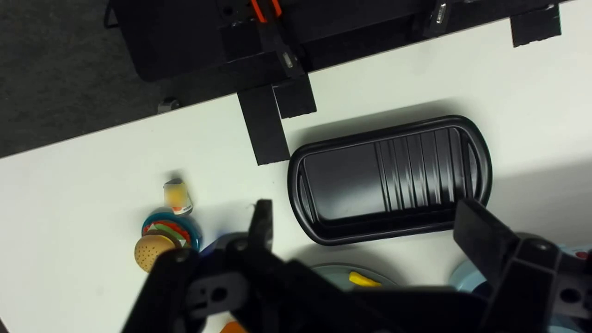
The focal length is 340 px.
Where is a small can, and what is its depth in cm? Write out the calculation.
Pixel: (177, 198)
Edges: (171, 179), (183, 215)
Size in the image = √((183 - 171)² + (215 - 179)²) = 38 px
Physical size ≈ 5.7 cm
Depth = focal length × physical size / size in the image = 340 × 5.7 / 38 = 51.0 cm
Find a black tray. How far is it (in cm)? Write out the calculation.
Pixel: (379, 181)
Edges: (291, 204), (491, 164)
Size in the image = √((491 - 291)² + (204 - 164)²) = 204 px
Physical size ≈ 26.3 cm
Depth = focal length × physical size / size in the image = 340 × 26.3 / 204 = 43.8 cm
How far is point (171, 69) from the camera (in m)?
0.461
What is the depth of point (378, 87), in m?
0.438
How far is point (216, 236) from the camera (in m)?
0.548
